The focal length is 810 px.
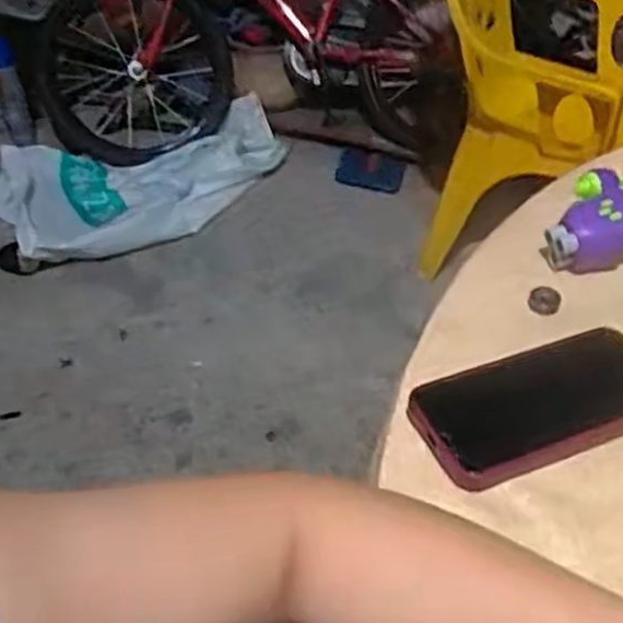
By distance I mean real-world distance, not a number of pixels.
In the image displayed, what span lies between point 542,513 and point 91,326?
1259 mm

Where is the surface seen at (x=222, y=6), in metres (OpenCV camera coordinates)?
(-0.203, -0.698, 1.861)

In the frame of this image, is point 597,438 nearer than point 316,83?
Yes

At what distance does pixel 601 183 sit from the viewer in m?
0.601

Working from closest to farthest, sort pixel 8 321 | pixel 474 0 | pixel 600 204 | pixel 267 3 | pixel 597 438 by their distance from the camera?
pixel 597 438
pixel 600 204
pixel 474 0
pixel 8 321
pixel 267 3

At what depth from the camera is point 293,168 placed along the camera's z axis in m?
1.929

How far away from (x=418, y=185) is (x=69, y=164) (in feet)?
2.595

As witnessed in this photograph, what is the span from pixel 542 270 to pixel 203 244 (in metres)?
1.221

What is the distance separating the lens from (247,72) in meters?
1.931

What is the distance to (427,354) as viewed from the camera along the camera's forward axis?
1.717 feet

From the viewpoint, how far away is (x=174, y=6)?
1.855m

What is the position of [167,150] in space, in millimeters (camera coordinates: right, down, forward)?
(-335, -377, 1907)

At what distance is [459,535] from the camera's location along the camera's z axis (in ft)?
1.215

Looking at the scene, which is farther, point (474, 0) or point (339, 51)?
point (339, 51)

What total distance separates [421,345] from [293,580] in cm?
20.9

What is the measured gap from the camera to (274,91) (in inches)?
77.17

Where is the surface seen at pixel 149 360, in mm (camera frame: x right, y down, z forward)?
(-304, 91, 1527)

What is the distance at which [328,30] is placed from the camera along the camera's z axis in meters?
1.898

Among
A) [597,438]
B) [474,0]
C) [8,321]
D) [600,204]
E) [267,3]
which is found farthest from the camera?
[267,3]

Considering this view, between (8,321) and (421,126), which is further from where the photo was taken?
(421,126)

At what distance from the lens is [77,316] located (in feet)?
5.179

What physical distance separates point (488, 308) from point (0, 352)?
1.233 metres

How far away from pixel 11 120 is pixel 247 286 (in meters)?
0.701
